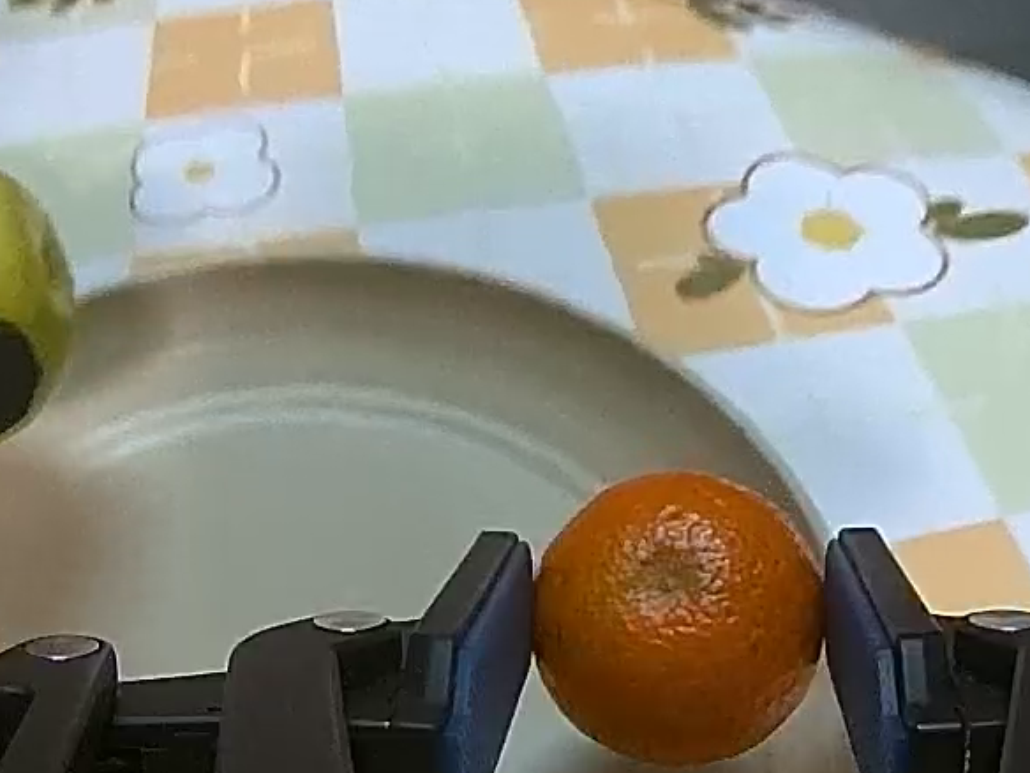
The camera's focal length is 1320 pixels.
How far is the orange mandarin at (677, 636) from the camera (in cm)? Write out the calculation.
Physical span ≈ 3.2 cm
Edge pixels: (677, 470), (677, 768)
Span in pixels = 768 − 470 = 298 px
Depth = focal length × physical span / span in pixels = 1320 × 3.2 / 298 = 14.2 cm
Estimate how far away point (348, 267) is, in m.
0.253
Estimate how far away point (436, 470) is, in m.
0.243
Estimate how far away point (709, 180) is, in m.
0.325
